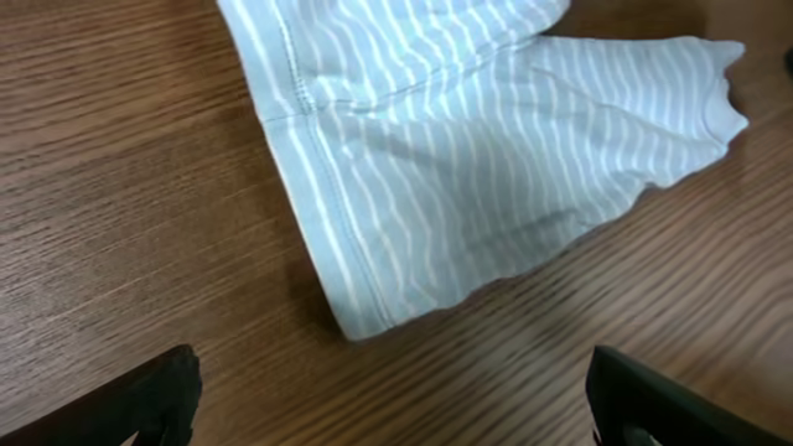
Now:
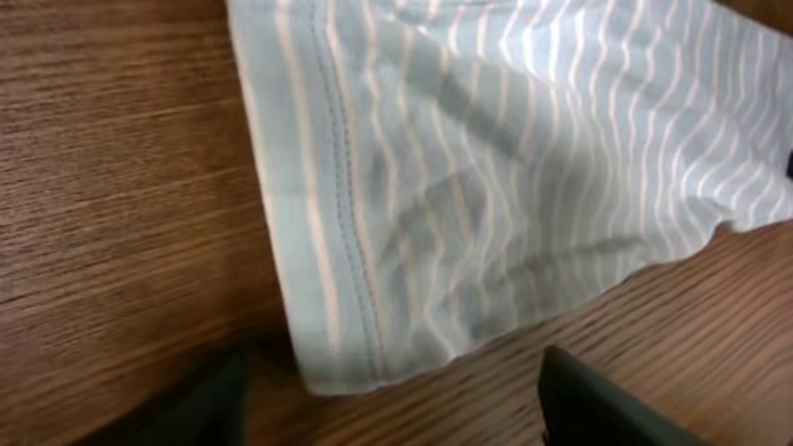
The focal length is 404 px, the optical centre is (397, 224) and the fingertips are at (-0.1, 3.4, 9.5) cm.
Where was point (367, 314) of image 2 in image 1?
[370, 283]
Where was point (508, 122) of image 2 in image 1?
[439, 152]
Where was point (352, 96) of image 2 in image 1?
[337, 161]
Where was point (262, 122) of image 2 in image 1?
[291, 184]
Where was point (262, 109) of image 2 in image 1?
[289, 178]
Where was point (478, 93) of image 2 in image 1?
[413, 141]
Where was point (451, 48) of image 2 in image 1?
[391, 120]
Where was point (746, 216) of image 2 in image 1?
[665, 174]
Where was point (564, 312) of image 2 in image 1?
[523, 272]
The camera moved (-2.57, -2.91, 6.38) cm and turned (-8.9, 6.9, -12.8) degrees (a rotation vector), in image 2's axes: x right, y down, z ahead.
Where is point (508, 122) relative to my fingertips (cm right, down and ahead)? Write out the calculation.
Match in image 1: (439, 152)
Lens distortion: small
Without the rotation = (439, 152) rotated by (8.9, -6.9, 12.8) degrees = (414, 92)
Disparity in x = 414 − 508 = -94 px
Pixels from centre = 414 − 397 = 17 px
Depth = (focal length × move right − pixels from centre × move ahead) / disparity = (404 × (-2.57) − 17 × 6.38) / (-94) = (-1038.28 − 108.46) / (-94) = -1146.74 / (-94) = 12.2 cm
Right of the camera = (x − centre x) × depth / focal length = (508 − 397) × 12.2 / 404 = 3.4 cm
Down from the camera = (y − centre y) × depth / focal length = (122 − 224) × 12.2 / 404 = -3.1 cm
From the fingertips = (right, down, depth) − fingertips = (3.4, -3.1, 12.2) − (-0.1, 3.4, 9.5) = (3.5, -6.5, 2.7) cm
Between the fingers? no
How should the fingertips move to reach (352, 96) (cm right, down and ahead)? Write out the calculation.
Match in image 1: (337, 161)
Lens distortion: small
Without the rotation = (337, 161) rotated by (8.9, -6.9, 12.8) degrees = (307, 74)
Disparity in x = 307 − 352 = -45 px
Pixels from centre = 307 − 397 = -90 px
Depth = (focal length × move right − pixels from centre × move ahead) / disparity = (404 × (-2.57) − (-90) × 6.38) / (-45) = (-1038.28 − (-574.2)) / (-45) = -464.08 / (-45) = 10.3 cm
Right of the camera = (x − centre x) × depth / focal length = (352 − 397) × 10.3 / 404 = -1.1 cm
Down from the camera = (y − centre y) × depth / focal length = (96 − 224) × 10.3 / 404 = -3.3 cm
From the fingertips = (right, down, depth) − fingertips = (-1.1, -3.3, 10.3) − (-0.1, 3.4, 9.5) = (-1.0, -6.7, 0.8) cm
Between the fingers? no
